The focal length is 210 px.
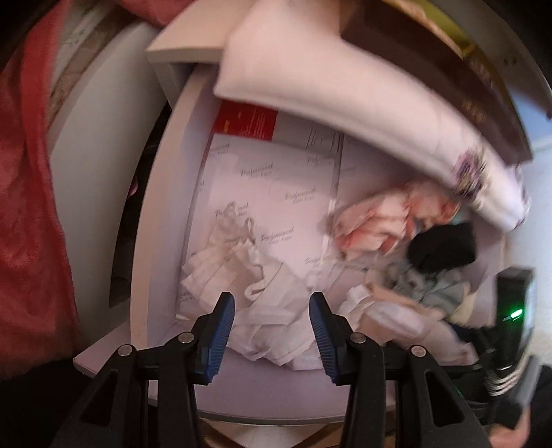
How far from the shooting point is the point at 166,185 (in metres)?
0.16

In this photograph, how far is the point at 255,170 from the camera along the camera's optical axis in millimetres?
246

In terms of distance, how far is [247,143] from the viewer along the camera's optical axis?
0.804ft

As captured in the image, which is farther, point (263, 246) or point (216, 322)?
point (263, 246)

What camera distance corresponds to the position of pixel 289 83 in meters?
0.12

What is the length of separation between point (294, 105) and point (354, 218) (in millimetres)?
149

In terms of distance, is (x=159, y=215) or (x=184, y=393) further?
(x=159, y=215)

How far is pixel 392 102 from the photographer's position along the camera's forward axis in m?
0.12

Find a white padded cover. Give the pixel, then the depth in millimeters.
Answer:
(345, 93), 122 millimeters

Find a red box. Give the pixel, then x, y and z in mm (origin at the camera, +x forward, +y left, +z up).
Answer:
(245, 121), at (245, 36, 149)

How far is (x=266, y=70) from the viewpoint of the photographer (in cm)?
11.4

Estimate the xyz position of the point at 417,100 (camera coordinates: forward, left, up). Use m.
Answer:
(0.124, -0.127, 0.119)

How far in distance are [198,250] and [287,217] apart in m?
0.11

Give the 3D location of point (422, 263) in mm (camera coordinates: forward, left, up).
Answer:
(250, -218, -42)

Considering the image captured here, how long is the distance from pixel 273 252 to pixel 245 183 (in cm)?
8.8

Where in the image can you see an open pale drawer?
(155, 241)

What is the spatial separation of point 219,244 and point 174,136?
0.13 metres

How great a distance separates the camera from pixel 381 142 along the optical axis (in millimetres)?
153

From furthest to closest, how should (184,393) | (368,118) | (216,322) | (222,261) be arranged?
(222,261) → (368,118) → (216,322) → (184,393)

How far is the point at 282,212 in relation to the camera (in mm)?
250

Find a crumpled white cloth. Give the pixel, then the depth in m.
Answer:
(235,276), 0.238 m
